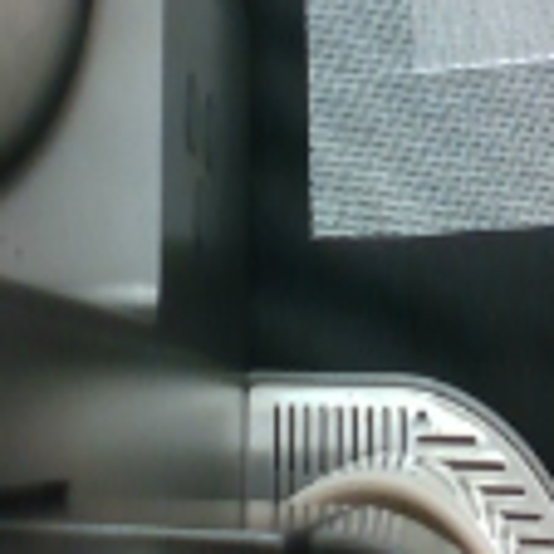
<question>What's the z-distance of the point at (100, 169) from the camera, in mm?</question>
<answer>330 mm.</answer>
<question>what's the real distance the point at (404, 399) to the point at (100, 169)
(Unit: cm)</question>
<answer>14.0 cm.</answer>
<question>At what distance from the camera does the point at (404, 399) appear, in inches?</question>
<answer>16.7 in.</answer>
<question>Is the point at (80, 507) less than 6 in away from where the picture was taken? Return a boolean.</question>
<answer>False</answer>
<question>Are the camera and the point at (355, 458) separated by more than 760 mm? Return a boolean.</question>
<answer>False</answer>
